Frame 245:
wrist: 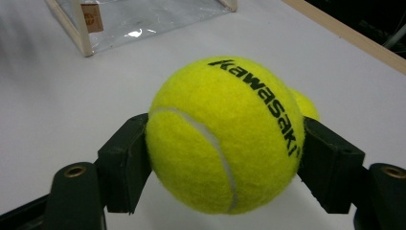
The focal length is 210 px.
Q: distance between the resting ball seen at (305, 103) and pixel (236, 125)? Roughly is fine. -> 12cm
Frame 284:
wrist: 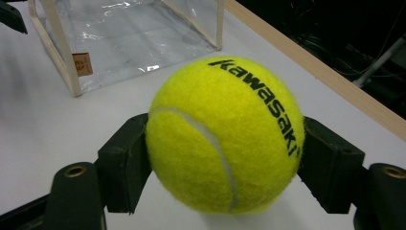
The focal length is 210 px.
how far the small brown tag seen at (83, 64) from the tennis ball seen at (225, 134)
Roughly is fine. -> 24cm
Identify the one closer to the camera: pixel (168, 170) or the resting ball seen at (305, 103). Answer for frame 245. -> pixel (168, 170)
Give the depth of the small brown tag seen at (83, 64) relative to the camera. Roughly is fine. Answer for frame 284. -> 25cm
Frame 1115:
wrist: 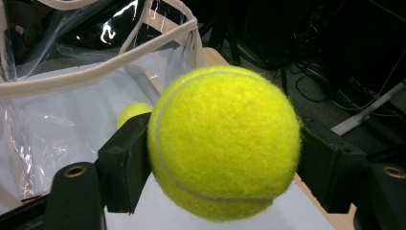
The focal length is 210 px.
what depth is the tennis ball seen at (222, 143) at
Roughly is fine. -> 7cm
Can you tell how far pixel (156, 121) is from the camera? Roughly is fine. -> 8cm
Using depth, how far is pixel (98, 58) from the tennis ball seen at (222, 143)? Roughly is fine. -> 39cm
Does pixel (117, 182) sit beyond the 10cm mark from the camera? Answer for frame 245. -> no
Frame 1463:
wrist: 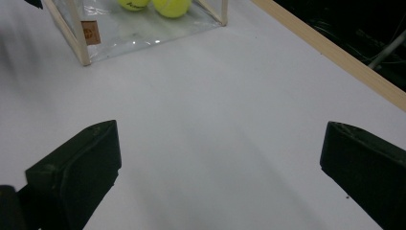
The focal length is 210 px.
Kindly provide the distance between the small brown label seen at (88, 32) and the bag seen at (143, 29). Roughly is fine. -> 11cm
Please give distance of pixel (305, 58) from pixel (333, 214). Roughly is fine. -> 25cm
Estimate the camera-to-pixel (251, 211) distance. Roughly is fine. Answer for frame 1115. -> 8cm
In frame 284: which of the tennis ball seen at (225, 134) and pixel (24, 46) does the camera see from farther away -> pixel (24, 46)
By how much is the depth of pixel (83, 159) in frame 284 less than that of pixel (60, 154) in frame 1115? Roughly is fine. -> 9cm
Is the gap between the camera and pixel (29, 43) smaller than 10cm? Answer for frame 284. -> no
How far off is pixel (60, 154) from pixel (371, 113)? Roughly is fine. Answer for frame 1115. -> 172cm
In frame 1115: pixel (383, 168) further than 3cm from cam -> yes
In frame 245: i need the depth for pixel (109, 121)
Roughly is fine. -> 20cm
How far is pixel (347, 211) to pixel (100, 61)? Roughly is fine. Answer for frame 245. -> 27cm
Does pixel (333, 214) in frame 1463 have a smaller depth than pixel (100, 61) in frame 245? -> yes
